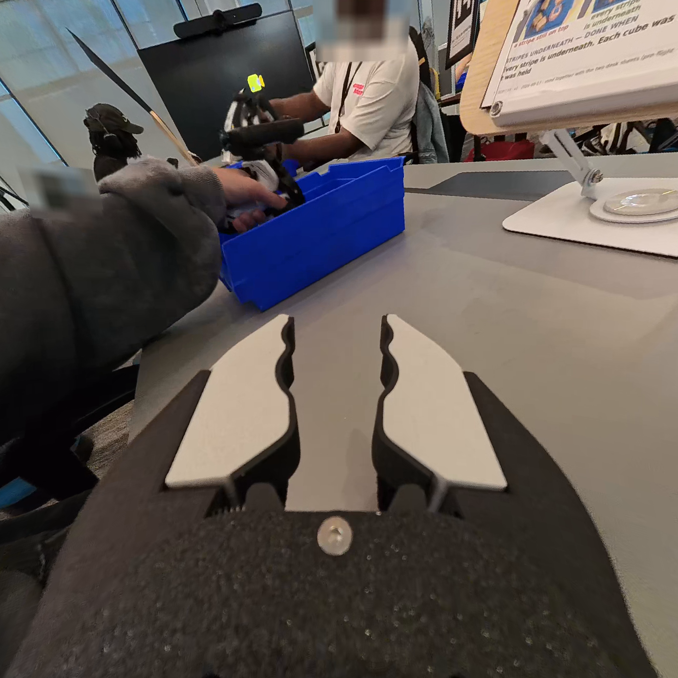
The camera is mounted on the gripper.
distant one of point 493,83, point 409,332: Point 493,83
point 510,60 depth estimate: 27.8 cm
distance between point 620,301 and point 650,282: 3.3 cm
estimated depth of point 650,282: 23.0 cm
point 620,301 camera range: 22.6 cm
